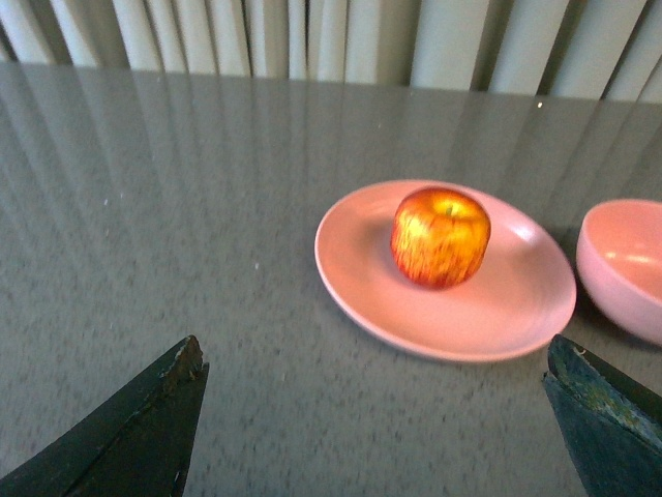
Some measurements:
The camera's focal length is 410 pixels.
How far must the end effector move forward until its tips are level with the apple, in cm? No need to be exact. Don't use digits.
Sixteen centimetres
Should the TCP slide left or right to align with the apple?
Right
